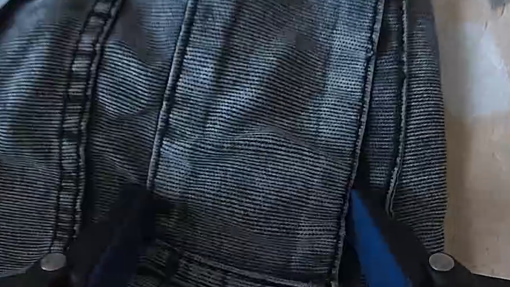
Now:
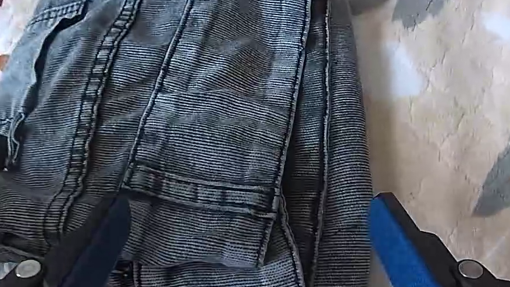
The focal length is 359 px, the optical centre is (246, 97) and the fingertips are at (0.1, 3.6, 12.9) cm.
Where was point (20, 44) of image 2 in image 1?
out of view
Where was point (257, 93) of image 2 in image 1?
[308, 127]
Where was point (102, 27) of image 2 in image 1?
[75, 14]
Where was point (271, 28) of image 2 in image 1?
[325, 14]
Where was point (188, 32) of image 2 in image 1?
[199, 33]
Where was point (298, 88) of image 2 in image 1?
[365, 119]
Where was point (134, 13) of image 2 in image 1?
out of view
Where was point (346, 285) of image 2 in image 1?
out of view
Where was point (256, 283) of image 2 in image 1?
out of view
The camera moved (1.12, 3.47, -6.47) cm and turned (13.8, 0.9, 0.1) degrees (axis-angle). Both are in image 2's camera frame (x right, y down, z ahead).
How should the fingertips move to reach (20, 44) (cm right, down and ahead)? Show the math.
Same point in image 1: out of view, so can't triangulate
Estimated depth ≈ 21.9 cm
Right of the camera ≈ -16.2 cm
Down from the camera ≈ -3.8 cm
From the fingertips = (right, down, depth) - fingertips = (-16.2, -3.8, 21.9) - (0.1, 3.6, 12.9) = (-16.3, -7.4, 9.0) cm
Is that point where the fingertips would close? no
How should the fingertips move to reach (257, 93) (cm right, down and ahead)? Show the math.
Same point in image 1: (308, 127)
Lens distortion: small
Corrected for the turn = (308, 127) rotated by (-13.8, -0.9, -0.1) degrees = (305, 217)
Disparity in y = 217 - 93 = 124 px
Pixels from centre = 217 - 97 = 120 px
Depth = (focal length × move down - pixels from centre × move ahead) / disparity = (359 × 3.47 - 120 × (-6.47)) / 124 = (1245.73 - (-776.4)) / 124 = 2022.13 / 124 = 16.3 cm
Right of the camera = (x - centre x) × depth / focal length = (257 - 246) × 16.3 / 359 = 0.5 cm
Down from the camera = (y - centre y) × depth / focal length = (93 - 97) × 16.3 / 359 = -0.2 cm
From the fingertips = (right, down, depth) - fingertips = (0.5, -0.2, 16.3) - (0.1, 3.6, 12.9) = (0.4, -3.8, 3.4) cm
Is that point where the fingertips would close? no
